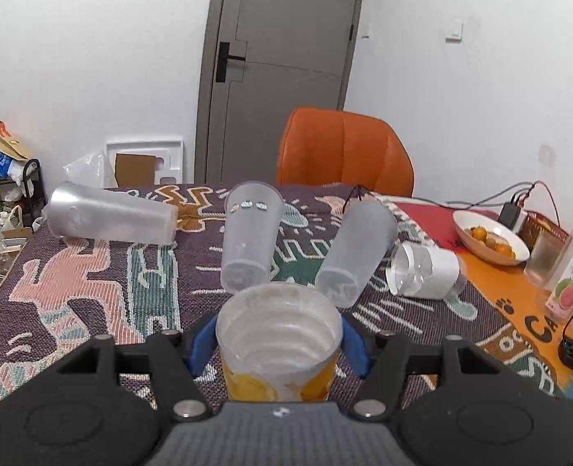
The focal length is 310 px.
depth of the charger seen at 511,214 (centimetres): 59.7
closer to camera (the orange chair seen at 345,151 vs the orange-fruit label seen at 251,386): orange-fruit label
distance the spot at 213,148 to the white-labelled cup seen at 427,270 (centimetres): 157.8
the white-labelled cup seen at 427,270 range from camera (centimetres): 34.5
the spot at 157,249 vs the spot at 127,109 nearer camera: spot at 157,249
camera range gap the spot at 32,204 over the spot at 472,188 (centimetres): 33.8
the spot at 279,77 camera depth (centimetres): 160.4
